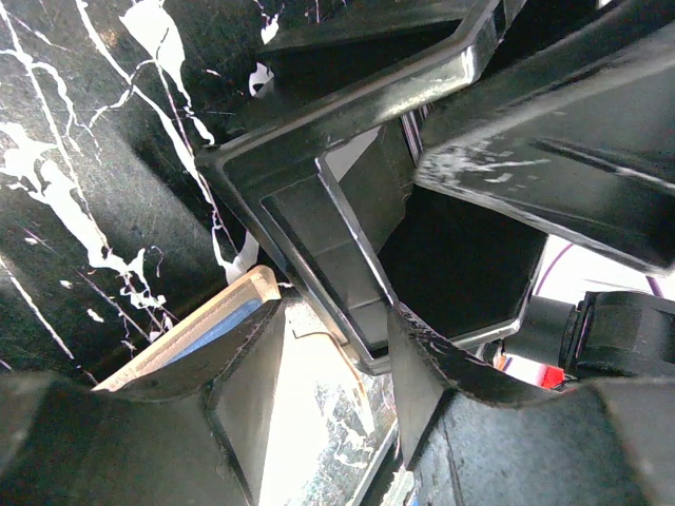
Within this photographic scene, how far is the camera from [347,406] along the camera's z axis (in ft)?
0.735

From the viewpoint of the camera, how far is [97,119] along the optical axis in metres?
0.102

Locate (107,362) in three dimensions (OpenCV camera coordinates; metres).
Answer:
(-0.066, 0.030, 0.115)

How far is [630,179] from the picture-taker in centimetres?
11.3

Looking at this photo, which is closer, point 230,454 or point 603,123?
point 230,454

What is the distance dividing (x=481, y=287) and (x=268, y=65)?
0.120 m

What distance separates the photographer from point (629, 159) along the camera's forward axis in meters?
0.110

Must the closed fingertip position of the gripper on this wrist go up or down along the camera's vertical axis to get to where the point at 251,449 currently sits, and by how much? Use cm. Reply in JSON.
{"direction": "down", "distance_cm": 2.8}

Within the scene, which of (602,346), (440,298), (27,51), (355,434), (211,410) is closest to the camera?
(211,410)

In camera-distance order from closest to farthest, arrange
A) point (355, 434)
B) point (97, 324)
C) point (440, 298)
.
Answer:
point (97, 324), point (440, 298), point (355, 434)

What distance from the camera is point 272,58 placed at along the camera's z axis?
132 mm

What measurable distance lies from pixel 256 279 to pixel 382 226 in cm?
7.7

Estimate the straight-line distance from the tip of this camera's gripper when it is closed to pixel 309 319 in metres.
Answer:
0.037

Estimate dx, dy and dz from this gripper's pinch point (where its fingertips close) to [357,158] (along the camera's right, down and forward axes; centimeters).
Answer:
(1.0, -6.1, 2.7)

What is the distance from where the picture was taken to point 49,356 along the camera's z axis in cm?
10.4

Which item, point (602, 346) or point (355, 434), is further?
point (602, 346)

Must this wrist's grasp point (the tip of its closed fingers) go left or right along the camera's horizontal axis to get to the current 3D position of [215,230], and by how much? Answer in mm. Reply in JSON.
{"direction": "left", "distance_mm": 39}

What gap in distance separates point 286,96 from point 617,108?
0.292 feet

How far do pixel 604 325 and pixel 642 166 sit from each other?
0.273 m

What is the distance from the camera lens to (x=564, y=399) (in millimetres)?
40

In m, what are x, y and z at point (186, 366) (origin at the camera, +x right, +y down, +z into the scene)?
(-0.032, 0.023, 0.085)

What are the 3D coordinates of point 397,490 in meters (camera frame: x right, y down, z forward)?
(0.042, 0.171, 0.298)

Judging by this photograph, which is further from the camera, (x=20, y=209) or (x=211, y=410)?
(x=20, y=209)

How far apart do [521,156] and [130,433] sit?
116 millimetres

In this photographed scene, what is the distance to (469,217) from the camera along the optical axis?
7.97 inches

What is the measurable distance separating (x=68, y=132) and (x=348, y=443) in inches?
8.04

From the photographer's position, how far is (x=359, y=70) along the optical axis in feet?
0.372
